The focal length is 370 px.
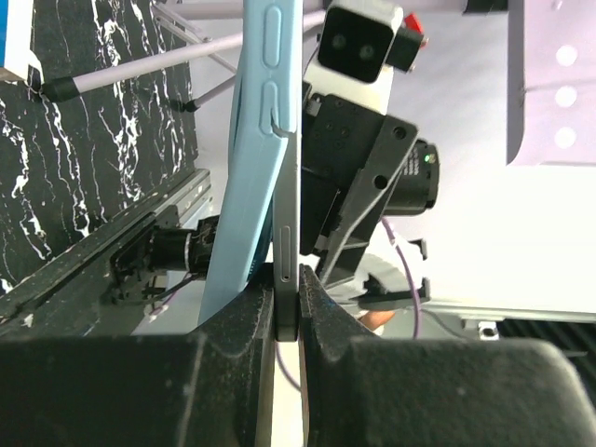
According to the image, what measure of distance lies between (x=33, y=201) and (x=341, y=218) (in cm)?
27.6

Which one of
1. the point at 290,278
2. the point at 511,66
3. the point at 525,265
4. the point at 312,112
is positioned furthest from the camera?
the point at 525,265

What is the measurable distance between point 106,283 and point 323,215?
31.5 centimetres

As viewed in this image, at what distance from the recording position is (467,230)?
0.777 metres

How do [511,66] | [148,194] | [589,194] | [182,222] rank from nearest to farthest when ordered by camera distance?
1. [511,66]
2. [148,194]
3. [182,222]
4. [589,194]

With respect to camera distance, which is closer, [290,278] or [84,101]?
[290,278]

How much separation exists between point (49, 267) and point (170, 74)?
0.382 metres

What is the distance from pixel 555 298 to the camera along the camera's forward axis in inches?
32.83

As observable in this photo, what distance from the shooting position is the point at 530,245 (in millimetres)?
781

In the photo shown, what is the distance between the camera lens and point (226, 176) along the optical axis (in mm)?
784

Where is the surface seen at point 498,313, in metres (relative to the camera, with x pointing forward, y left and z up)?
(0.826, -0.474, -0.199)

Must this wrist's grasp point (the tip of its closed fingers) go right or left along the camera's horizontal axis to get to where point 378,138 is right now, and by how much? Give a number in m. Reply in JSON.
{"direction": "right", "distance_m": 0.053}

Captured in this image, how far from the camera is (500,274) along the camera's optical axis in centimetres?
81.9

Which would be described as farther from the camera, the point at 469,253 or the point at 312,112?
the point at 469,253

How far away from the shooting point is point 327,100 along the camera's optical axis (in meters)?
0.223

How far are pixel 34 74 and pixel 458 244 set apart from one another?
30.73 inches

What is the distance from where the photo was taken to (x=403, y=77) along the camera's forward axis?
64.8 cm

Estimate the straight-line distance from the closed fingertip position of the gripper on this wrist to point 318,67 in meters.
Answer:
0.148

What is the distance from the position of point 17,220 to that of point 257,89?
0.300 m

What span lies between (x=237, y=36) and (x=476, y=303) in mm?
757

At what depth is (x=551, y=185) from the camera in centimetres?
71.6

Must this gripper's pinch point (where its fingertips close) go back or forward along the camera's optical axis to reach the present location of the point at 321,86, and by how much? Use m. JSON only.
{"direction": "forward", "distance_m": 0.082}

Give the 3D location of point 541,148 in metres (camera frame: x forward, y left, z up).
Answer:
(0.357, -0.248, 0.077)

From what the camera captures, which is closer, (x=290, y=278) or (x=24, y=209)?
(x=290, y=278)

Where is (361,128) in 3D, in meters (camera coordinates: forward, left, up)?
(0.221, -0.043, 0.060)

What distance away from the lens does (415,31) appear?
217 millimetres

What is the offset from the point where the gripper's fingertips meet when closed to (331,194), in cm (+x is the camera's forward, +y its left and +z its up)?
(8.2, -2.7, 3.9)
